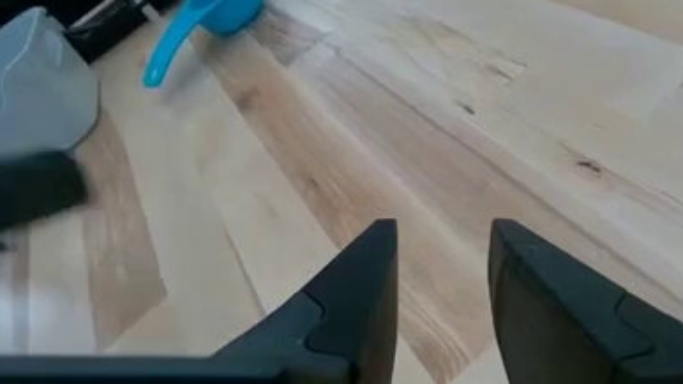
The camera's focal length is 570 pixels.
- Is distance camera to the point at (27, 175) smaller than 500mm?
- Yep
- Let me know the depth of the point at (37, 265). Use a full sentence.
- The distance from the camera to the point at (37, 265) is 409mm.
- So how far away from us is the point at (406, 238) in this picture? Use a full sentence.
- The depth at the point at (406, 238) is 254mm.
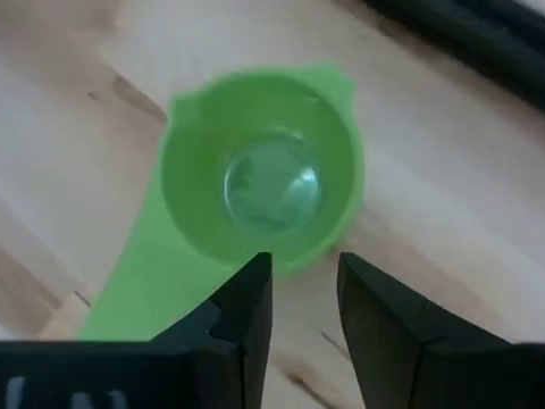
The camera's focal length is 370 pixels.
- Is distance camera to the point at (5, 50) smaller than 400mm?
- Yep
- Let me know the depth of the point at (69, 247). Use a full sentence.
- The distance from the camera to the point at (69, 247) is 177mm.
- So how far away from us is the point at (299, 276) in this picture? Use a full sentence.
- The depth at the point at (299, 276) is 156mm.
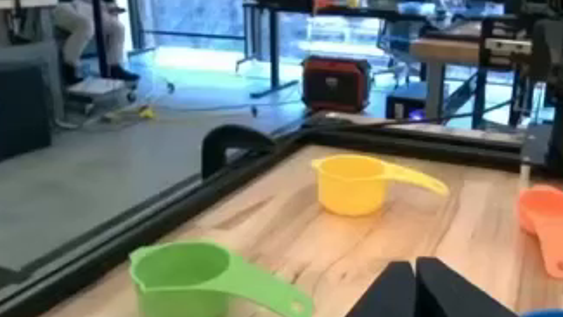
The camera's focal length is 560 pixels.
- Is distance camera to the point at (78, 160) smaller than 6000mm?
- Yep
- Let me know the depth of the point at (160, 85). Use a full sentence.
- The distance from the camera to the point at (160, 85) is 5403mm.
- So how far away from us is the point at (172, 108) in this picture? Use a full sentence.
- The depth at the point at (172, 108) is 4807mm.
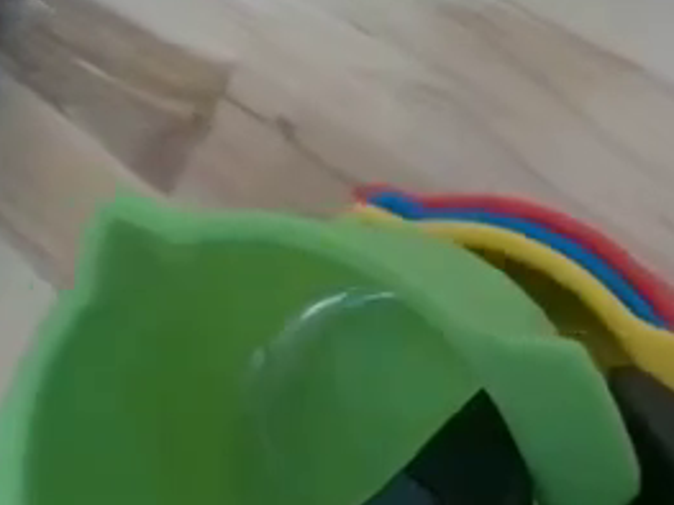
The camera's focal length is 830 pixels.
- Is distance camera to the point at (213, 449) smaller than 250mm?
- Yep
- Let me know the depth of the point at (518, 29). Use a full sentence.
- The distance from the camera to the point at (518, 29) is 181mm.
- So how far away from us is the point at (639, 260) in this picture? Use a full sentence.
- The depth at the point at (639, 260) is 161mm.
